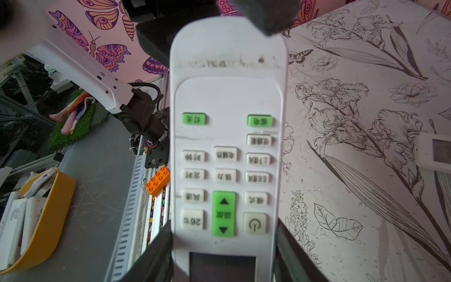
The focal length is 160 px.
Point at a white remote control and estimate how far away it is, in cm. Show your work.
Position in the image: (227, 151)
Edge pixels: (170, 149), (281, 149)
Span in pixels = 281 - 170 = 111 px
Actual span ≈ 5.3 cm
Distance from the camera = focal length × actual span / span in pixels = 160 × 5.3 / 111 = 7.6 cm
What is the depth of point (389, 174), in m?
0.26
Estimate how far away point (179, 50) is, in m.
0.07
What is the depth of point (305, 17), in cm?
57.1
